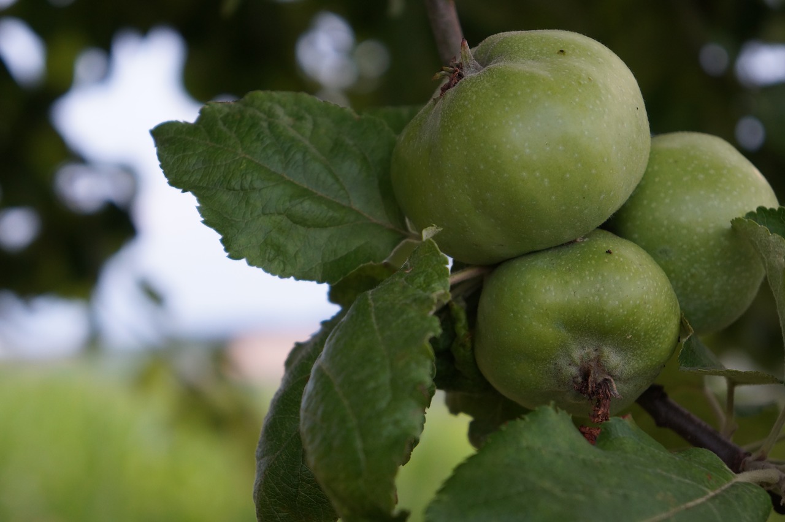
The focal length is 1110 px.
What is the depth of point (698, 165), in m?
0.283
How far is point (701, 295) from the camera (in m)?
0.280
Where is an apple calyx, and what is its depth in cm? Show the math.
Position in the image: (597, 389)
Endpoints: (587, 359), (606, 420)
Span in the image = sqrt((606 - 587)^2 + (420 - 359)^2) = 64 px
Real span ≈ 1.5 cm
Distance from the camera = focal length * real span / span in the image = 1110 * 1.5 / 64 = 26.0 cm
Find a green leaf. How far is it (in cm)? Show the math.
Position in the image: (288, 181)
Endpoints: (154, 129), (408, 233)
Span in the image = sqrt((408 - 154)^2 + (233 - 129)^2) = 274 px
Real span ≈ 7.2 cm
Distance from the camera = focal length * real span / span in the image = 1110 * 7.2 / 274 = 29.2 cm
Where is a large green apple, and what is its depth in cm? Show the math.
Position in the image: (524, 146)
Endpoints: (411, 219), (632, 75)
Span in the image = sqrt((632 - 411)^2 + (219 - 75)^2) = 264 px
Real span ≈ 6.2 cm
Distance from the camera = focal length * real span / span in the image = 1110 * 6.2 / 264 = 26.1 cm
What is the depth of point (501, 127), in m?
0.252
